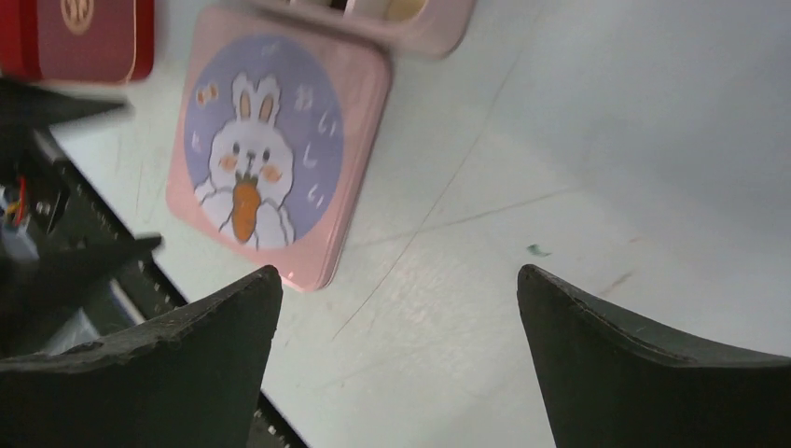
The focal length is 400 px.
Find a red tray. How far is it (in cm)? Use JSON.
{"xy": [80, 41], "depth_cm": 40.5}
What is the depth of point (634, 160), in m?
0.215
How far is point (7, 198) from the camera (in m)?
0.481
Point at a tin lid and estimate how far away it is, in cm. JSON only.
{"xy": [286, 88], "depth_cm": 29.2}
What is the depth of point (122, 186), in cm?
40.4
